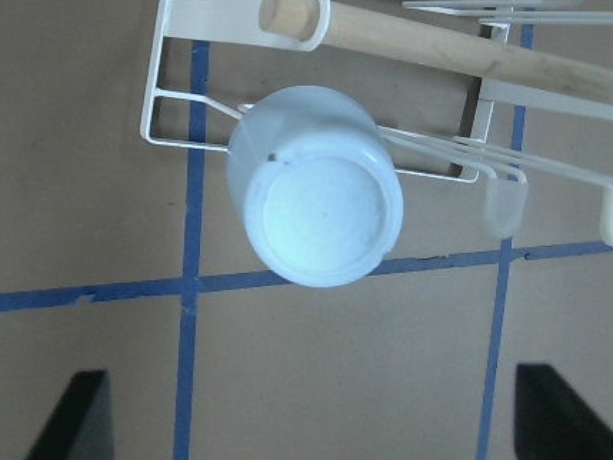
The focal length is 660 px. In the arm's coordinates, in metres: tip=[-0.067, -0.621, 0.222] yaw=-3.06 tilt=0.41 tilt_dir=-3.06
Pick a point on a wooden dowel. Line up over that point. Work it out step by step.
Wooden dowel: at (289, 13)
Where the gripper would land: (121, 209)
Error right in the image ≈ 0.016 m
Error up in the image ≈ 0.091 m
Image right, in the arm's axes = (cos(yaw), sin(yaw)) = (cos(-3.06), sin(-3.06)) = (-0.997, -0.082)
Image up, in the arm's axes = (-sin(yaw), cos(yaw)) = (0.082, -0.997)
Move = error right × image right + error up × image up = 0.016 × (-0.997, -0.082) + 0.091 × (0.082, -0.997) = (-0.008, -0.092) m
New position = tip + move = (-0.067, -0.621) + (-0.008, -0.092) = (-0.075, -0.713) m
Length of the move = √((-0.008)² + (-0.092)²) = 0.092 m
Lined up to begin with (within 0.02 m)? 0.092 ≥ 0.02, so no
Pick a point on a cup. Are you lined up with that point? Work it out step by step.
Cup: at (310, 173)
Where the gripper would land: (121, 209)
Error right in the image ≈ 0.036 m
Error up in the image ≈ 0.039 m
Image right, in the arm's axes = (cos(yaw), sin(yaw)) = (cos(-3.06), sin(-3.06)) = (-0.997, -0.082)
Image up, in the arm's axes = (-sin(yaw), cos(yaw)) = (0.082, -0.997)
Move = error right × image right + error up × image up = 0.036 × (-0.997, -0.082) + 0.039 × (0.082, -0.997) = (-0.033, -0.042) m
New position = tip + move = (-0.067, -0.621) + (-0.033, -0.042) = (-0.100, -0.663) m
Length of the move = √((-0.033)² + (-0.042)²) = 0.053 m
Lined up (within 0.02 m)? 0.053 ≥ 0.02, so no
